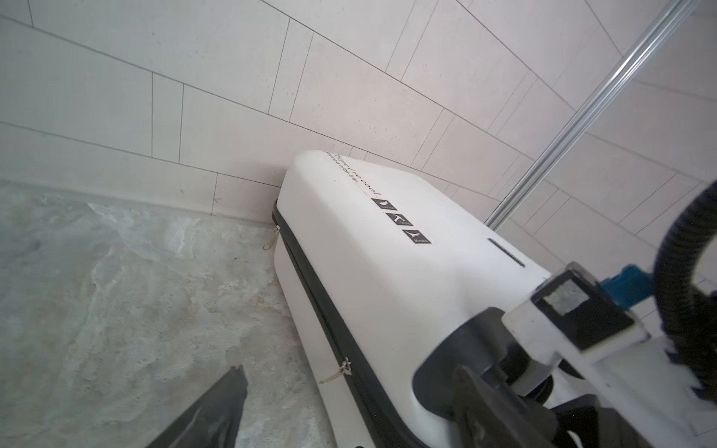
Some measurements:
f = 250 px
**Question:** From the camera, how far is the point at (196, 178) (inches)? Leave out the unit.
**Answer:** 18.4

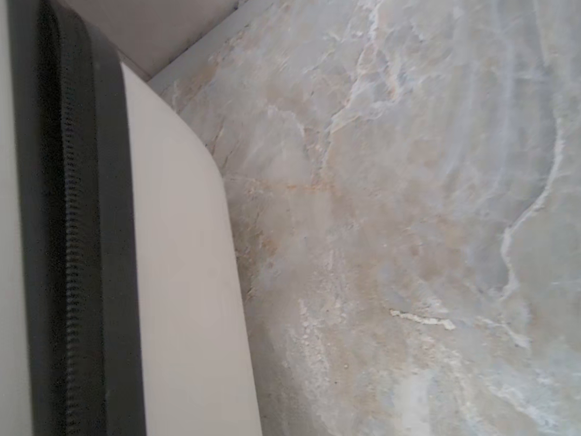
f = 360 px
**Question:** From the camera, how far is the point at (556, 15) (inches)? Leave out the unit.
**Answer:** 6.6

